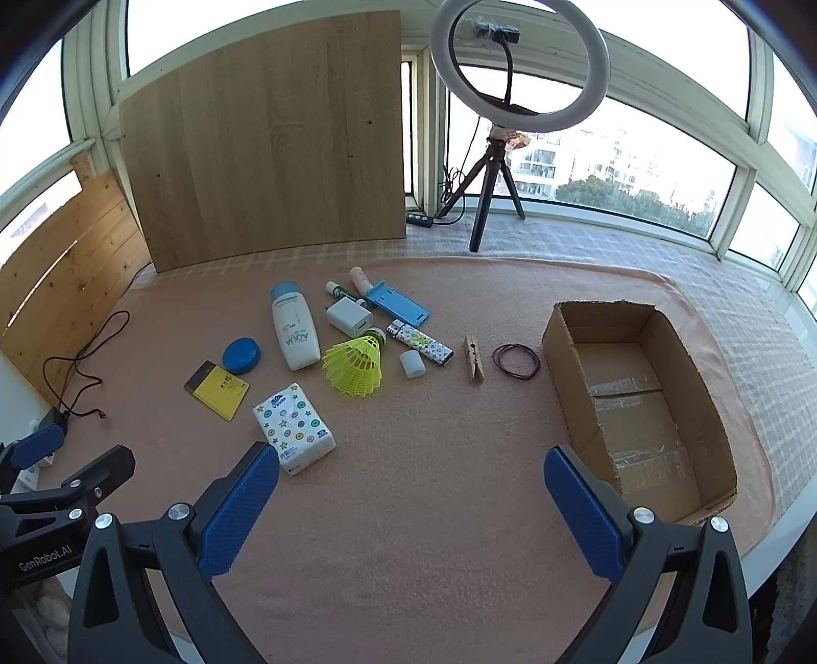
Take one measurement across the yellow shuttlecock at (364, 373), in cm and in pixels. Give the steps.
True size ≈ 5.5 cm
Endpoints: (348, 341), (373, 391)
Size in the image = sqrt((373 - 348)^2 + (391 - 341)^2) = 56 px
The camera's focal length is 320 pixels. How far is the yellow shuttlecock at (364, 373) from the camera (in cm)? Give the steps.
Depth = focal length * true size / size in the image = 320 * 5.5 / 56 = 31.4 cm
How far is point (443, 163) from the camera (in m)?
0.493
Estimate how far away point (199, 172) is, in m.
0.393
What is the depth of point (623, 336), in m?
0.342
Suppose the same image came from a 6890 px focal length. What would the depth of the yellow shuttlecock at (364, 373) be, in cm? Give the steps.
Depth = focal length * true size / size in the image = 6890 * 5.5 / 56 = 676.7 cm
